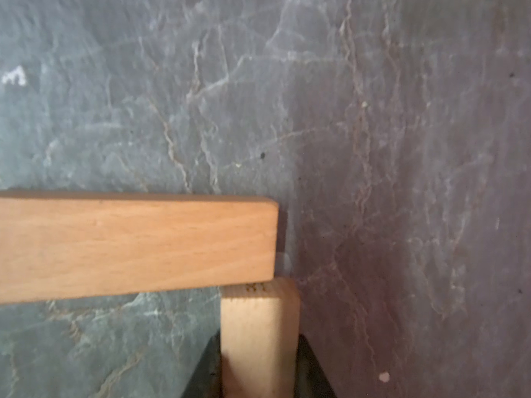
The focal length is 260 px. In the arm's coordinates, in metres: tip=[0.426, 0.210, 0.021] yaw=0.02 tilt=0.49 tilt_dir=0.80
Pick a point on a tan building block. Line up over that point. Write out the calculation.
Tan building block: at (259, 315)
Going straight down, the gripper lands at: (255, 352)
Offset right in the image ≈ -0.003 m
Offset up in the image ≈ 0.020 m
Image right, in the arm's axes = (cos(yaw), sin(yaw)) = (cos(0.02), sin(0.02)) = (1.000, 0.020)
Image up, in the arm's axes = (-sin(yaw), cos(yaw)) = (-0.020, 1.000)
Move = offset right × image right + offset up × image up = -0.003 × (1.000, 0.020) + 0.020 × (-0.020, 1.000) = (-0.003, 0.020) m
Goal = tip + move = (0.426, 0.210) + (-0.003, 0.020) = (0.423, 0.230) m
Distance to move = √((-0.003)² + 0.020²) = 0.02022 m
Already lined up (within 0.02 m)? 0.02022 ≥ 0.02, so no
